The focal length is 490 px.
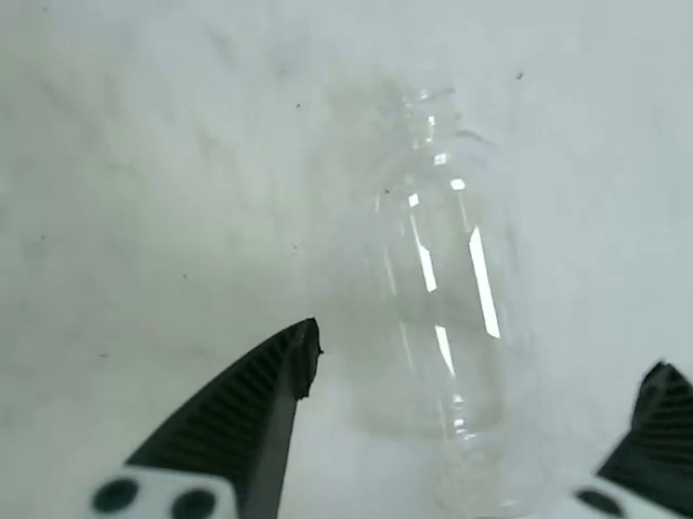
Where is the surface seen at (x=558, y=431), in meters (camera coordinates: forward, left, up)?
(0.160, -0.066, -0.056)

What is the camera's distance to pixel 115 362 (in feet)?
0.508

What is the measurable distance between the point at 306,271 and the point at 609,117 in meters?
0.100

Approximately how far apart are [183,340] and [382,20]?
11.3 centimetres

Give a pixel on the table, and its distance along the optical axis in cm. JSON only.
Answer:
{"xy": [131, 162], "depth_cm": 14.4}

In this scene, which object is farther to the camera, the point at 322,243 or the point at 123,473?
the point at 322,243

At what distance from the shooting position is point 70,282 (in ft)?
0.494

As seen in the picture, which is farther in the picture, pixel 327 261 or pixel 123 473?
pixel 327 261

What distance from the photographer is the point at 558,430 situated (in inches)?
6.30

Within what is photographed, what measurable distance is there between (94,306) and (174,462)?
0.089m

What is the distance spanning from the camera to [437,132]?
0.469 ft

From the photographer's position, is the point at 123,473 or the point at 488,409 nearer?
the point at 123,473

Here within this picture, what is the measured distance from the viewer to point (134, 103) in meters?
0.141

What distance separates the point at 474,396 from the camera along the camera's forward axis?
158 millimetres

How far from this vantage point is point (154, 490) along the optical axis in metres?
0.073

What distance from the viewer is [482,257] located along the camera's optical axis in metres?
0.150

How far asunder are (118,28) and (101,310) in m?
0.083

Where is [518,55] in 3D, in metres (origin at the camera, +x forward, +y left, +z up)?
(0.140, -0.046, 0.058)
